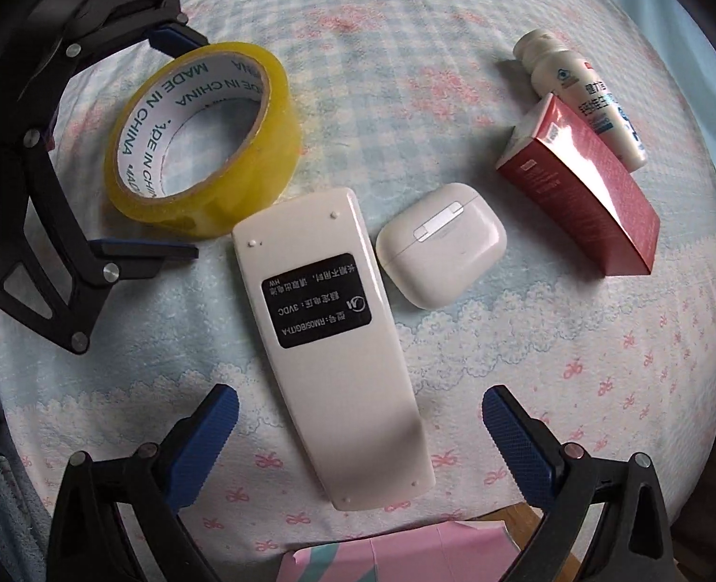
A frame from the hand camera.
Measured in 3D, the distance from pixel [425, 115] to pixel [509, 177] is 2.2 inches.
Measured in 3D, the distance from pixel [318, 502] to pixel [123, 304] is 6.2 inches.
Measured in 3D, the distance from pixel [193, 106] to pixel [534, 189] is 7.6 inches.
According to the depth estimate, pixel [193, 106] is 4.8 inches from the camera.
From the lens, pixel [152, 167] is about 4.7 inches away.
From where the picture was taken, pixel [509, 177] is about 5.2 inches away.
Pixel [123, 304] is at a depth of 4.9 inches.
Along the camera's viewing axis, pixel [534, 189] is 5.0 inches out.
